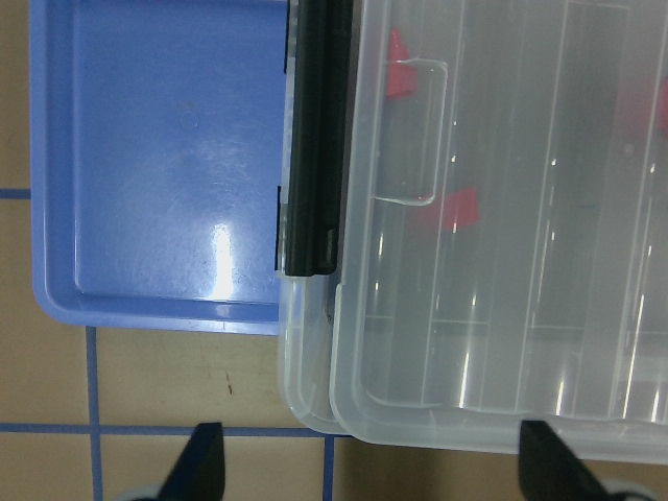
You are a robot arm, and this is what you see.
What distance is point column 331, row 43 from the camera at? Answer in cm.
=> 28.6
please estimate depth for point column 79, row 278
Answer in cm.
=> 46.7
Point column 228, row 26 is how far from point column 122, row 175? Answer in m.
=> 0.170
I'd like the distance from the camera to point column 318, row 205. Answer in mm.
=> 295
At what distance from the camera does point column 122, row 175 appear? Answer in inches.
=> 18.0
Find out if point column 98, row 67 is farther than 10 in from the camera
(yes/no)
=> Yes
